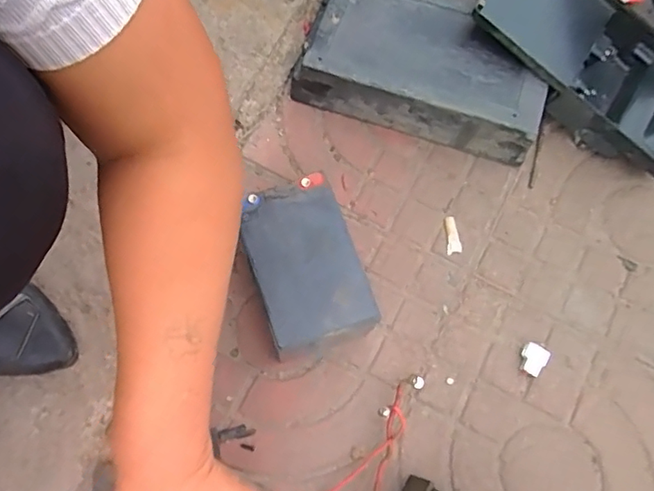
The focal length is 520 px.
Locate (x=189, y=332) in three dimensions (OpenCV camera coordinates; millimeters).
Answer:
(-76, 48, 284)

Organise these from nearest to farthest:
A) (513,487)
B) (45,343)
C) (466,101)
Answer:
(45,343)
(513,487)
(466,101)

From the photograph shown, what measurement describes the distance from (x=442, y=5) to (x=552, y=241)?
0.292 metres

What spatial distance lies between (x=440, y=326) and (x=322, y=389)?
0.467ft

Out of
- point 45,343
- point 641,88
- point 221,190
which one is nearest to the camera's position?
point 221,190

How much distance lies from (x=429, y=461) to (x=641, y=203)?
0.384 metres

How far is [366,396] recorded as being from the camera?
530 millimetres

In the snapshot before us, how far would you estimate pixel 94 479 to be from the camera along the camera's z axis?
0.481m

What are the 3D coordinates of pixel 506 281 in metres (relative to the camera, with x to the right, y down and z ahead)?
(0.192, 0.040, 0.584)

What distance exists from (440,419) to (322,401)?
0.120 meters

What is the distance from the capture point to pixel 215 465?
329 mm

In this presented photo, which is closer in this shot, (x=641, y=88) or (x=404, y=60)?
(x=404, y=60)

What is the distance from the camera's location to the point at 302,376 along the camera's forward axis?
53.4cm

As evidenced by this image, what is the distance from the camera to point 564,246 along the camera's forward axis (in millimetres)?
600

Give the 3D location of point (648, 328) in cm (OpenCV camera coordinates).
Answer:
(33.7, 8.9, 57.9)

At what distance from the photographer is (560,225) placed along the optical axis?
610 mm

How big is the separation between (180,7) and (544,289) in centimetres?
48.3

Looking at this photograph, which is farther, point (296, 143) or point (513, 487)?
point (296, 143)

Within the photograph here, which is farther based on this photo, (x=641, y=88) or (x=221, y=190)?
(x=641, y=88)

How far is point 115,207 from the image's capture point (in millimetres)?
262

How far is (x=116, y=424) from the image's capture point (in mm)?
292

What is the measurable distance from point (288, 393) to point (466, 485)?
0.191 metres

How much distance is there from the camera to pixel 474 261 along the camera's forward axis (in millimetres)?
590
